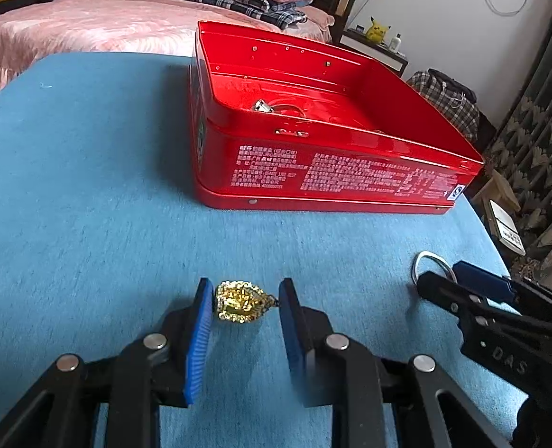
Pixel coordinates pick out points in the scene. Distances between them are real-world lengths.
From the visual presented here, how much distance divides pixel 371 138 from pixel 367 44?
195.2 centimetres

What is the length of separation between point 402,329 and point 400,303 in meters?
0.018

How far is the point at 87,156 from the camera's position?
0.558 ft

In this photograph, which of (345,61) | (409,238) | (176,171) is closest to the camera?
(176,171)

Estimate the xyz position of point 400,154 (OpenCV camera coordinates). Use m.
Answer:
(0.082, -0.045, 0.176)

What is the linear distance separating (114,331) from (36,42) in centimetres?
87.1

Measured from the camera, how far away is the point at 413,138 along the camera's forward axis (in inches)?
11.85

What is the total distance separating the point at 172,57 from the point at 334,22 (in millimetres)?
2080

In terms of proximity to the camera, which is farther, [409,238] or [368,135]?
[409,238]

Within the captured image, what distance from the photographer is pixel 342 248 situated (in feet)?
0.610

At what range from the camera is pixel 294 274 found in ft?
0.529

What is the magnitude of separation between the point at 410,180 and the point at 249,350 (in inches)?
6.42

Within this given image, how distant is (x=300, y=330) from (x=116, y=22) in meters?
0.880

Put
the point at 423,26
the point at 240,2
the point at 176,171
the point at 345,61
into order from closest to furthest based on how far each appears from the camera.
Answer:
the point at 176,171 → the point at 345,61 → the point at 240,2 → the point at 423,26

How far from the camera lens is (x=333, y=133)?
0.151 meters

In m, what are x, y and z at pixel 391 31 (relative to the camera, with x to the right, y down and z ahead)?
(0.853, -1.335, 1.609)

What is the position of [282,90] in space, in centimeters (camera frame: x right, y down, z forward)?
(1.1, -16.5, 33.4)

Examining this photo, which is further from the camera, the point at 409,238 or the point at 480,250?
the point at 480,250

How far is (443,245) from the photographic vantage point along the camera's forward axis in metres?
0.226

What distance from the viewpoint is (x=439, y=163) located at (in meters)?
0.193

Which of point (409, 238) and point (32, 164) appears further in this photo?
point (409, 238)

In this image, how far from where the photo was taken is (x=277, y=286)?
0.501 ft

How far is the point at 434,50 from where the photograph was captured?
1.745m
